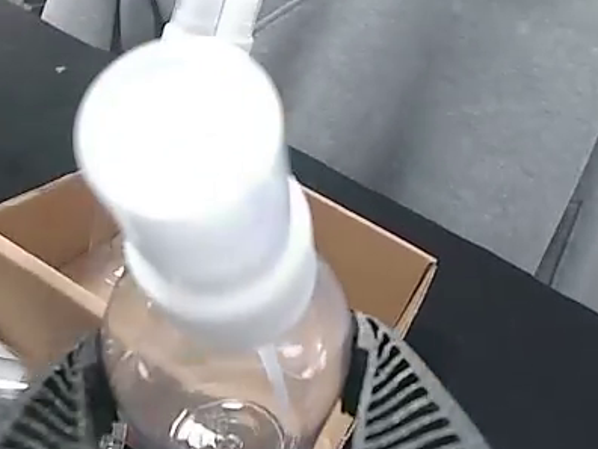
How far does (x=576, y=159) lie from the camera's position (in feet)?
1.968

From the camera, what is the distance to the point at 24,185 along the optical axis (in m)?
0.350

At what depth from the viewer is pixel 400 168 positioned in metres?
0.637

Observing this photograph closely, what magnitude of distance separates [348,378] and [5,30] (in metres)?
0.466

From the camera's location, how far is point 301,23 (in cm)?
59.6

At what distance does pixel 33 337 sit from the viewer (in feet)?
0.810

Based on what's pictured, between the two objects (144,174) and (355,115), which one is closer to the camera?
(144,174)

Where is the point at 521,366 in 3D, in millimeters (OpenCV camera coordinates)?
(110, 71, 350)

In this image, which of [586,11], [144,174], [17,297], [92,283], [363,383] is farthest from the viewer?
[586,11]

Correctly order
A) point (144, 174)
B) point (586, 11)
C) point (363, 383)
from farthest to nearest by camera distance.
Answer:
1. point (586, 11)
2. point (363, 383)
3. point (144, 174)

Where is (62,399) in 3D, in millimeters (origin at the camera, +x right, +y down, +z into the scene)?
(-36, 27, 104)

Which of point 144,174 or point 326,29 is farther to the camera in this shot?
point 326,29

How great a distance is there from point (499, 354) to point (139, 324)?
278 millimetres

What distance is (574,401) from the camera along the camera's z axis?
0.342m

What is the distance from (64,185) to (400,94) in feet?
1.252

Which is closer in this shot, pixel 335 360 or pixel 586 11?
pixel 335 360

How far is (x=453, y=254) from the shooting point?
412 mm

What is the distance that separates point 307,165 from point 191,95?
1.252 ft

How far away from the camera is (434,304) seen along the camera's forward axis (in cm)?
36.8

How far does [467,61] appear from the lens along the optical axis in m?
0.588

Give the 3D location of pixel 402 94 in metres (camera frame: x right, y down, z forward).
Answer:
(0.091, -0.114, 0.610)

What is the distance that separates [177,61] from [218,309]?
35 millimetres
